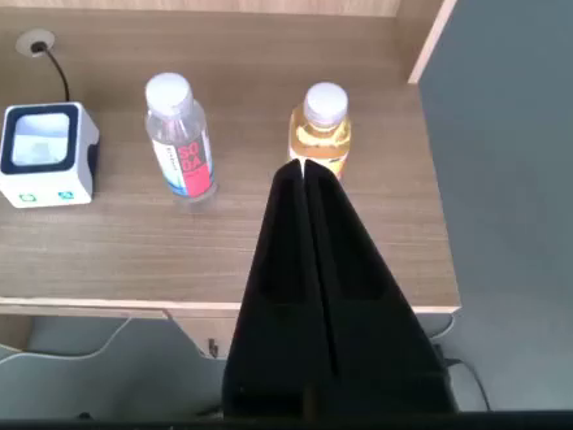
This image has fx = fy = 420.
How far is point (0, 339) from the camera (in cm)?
102.7
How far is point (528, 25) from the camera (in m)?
1.87
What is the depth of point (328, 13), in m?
0.71
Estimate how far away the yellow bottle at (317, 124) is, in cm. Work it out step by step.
Physical span ≈ 6.1 cm
Opposite edges: (292, 116), (351, 135)
Span in pixels = √((351 − 292)² + (135 − 116)²) = 62 px
Depth = focal length × physical span ÷ span in pixels = 420 × 6.1 ÷ 62 = 41.3 cm
